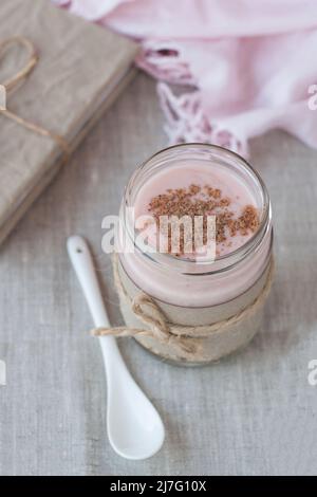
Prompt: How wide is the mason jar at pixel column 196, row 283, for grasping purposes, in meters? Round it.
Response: Looks like 0.07 m.

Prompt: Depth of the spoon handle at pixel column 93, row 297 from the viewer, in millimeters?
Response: Around 617 mm.

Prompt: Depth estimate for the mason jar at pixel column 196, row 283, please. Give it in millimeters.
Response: Approximately 539 mm.

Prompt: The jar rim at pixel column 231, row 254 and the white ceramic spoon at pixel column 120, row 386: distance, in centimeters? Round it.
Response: 11 cm or so.

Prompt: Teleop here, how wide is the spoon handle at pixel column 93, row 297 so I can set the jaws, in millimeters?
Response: I'd say 8 mm.

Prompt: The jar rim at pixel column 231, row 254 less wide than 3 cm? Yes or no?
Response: No.

